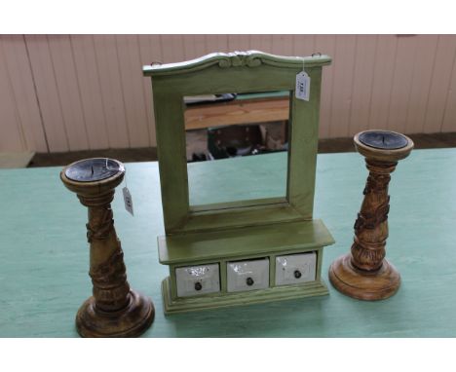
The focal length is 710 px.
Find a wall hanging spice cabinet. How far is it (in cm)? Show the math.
Location: (241, 224)
Endpoints: (237, 53), (241, 304)
Apparent size = sqrt((241 - 237)^2 + (304 - 53)^2) = 251 px
Real size ≈ 46.5 cm
Distance from the camera = focal length * real size / apparent size = 710 * 46.5 / 251 = 131.5 cm
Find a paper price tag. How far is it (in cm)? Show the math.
Location: (302, 86)
Endpoints: (302, 71), (303, 99)
Apparent size = sqrt((303 - 302)^2 + (99 - 71)^2) = 28 px
Real size ≈ 5.0 cm
Distance from the camera = focal length * real size / apparent size = 710 * 5.0 / 28 = 126.8 cm
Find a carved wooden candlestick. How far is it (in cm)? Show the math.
Location: (105, 255)
Endpoints: (90, 160), (119, 335)
Apparent size = sqrt((119 - 90)^2 + (335 - 160)^2) = 177 px
Real size ≈ 30.9 cm
Distance from the camera = focal length * real size / apparent size = 710 * 30.9 / 177 = 123.9 cm
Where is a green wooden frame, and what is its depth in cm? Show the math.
Location: (237, 82)
Endpoints: (213, 228), (254, 51)
Apparent size = sqrt((254 - 213)^2 + (228 - 51)^2) = 182 px
Real size ≈ 32.3 cm
Distance from the camera = focal length * real size / apparent size = 710 * 32.3 / 182 = 126.0 cm
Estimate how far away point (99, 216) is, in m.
1.197
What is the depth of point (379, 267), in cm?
136.9
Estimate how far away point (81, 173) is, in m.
1.171
